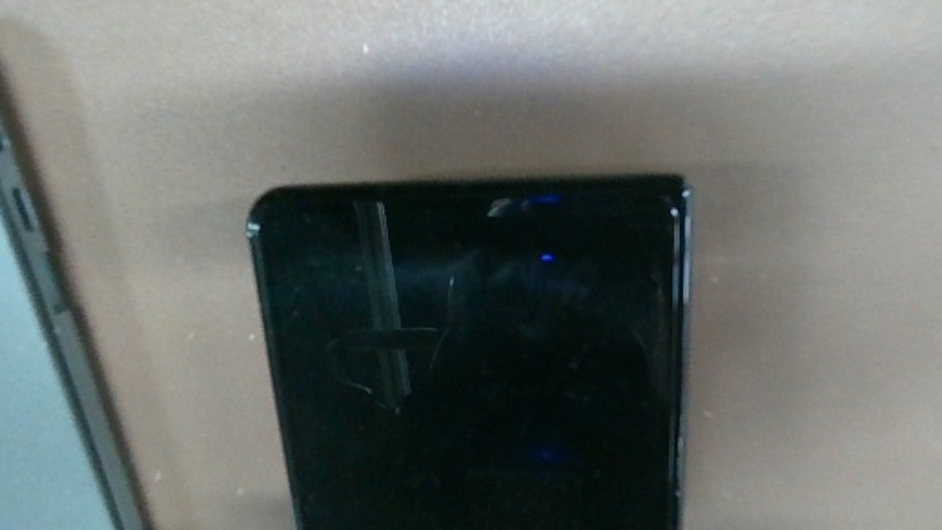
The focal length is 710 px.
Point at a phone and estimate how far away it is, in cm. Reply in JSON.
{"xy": [478, 339], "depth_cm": 11.1}
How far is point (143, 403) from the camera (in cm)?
15.6
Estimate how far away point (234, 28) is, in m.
0.124
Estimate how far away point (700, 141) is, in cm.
12.6
